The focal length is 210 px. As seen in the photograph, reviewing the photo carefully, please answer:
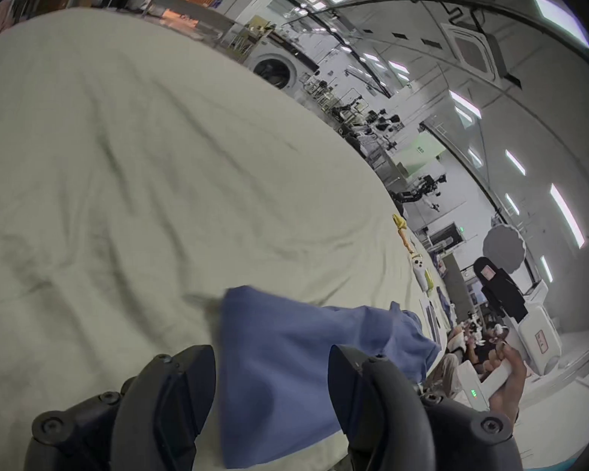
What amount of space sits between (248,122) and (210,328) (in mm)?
361

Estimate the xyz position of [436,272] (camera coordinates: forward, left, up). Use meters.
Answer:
(2.584, -2.007, -0.473)

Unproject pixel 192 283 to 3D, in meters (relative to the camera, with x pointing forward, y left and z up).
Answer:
(0.149, 0.078, -0.036)

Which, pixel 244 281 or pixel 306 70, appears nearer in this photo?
pixel 244 281

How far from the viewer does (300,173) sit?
39.8 cm

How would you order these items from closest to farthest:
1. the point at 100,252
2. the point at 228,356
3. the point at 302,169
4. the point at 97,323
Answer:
the point at 97,323
the point at 100,252
the point at 228,356
the point at 302,169

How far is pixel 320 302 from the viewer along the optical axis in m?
0.253

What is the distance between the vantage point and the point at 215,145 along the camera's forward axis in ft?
0.838

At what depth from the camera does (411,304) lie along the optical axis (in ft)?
1.761

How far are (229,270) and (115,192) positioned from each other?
12.1 cm

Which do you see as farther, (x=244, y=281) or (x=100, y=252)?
(x=244, y=281)

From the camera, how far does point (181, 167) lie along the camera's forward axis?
0.196m

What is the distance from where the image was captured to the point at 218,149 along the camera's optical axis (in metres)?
0.256

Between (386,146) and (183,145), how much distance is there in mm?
5716

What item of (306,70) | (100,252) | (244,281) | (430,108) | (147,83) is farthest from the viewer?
(430,108)

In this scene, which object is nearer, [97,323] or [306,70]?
[97,323]

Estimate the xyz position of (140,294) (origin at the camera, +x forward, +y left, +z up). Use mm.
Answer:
(114, 102, -38)

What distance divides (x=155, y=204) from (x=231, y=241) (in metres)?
0.080

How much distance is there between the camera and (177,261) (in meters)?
0.148

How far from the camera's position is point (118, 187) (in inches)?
5.26

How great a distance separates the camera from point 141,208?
143 millimetres

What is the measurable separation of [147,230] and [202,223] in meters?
0.054

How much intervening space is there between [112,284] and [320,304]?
22.0 cm
